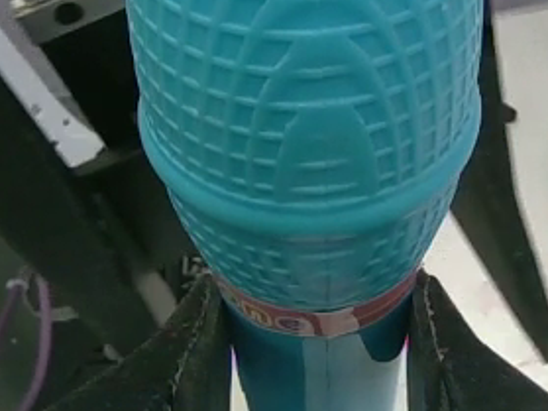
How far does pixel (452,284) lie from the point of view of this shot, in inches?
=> Maybe 25.2 inches.
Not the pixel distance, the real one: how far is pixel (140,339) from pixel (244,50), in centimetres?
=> That's roughly 11.8 centimetres.
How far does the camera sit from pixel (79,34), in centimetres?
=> Looks like 18.1 centimetres.
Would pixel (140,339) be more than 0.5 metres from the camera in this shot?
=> Nope.
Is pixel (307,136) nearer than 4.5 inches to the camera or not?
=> Yep.
